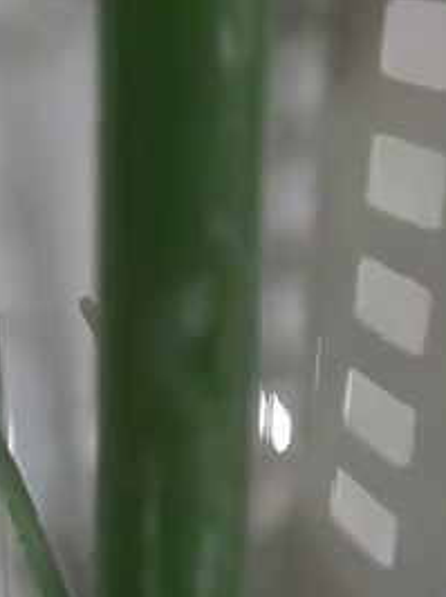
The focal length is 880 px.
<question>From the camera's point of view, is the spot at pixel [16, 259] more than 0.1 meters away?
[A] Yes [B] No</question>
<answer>A</answer>
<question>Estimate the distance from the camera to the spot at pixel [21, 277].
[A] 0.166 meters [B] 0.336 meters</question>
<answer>A</answer>
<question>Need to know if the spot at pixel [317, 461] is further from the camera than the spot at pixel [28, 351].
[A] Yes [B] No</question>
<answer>A</answer>
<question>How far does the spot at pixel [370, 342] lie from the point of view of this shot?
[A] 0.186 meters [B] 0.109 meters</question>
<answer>A</answer>
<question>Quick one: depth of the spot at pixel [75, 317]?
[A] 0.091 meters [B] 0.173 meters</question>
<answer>B</answer>
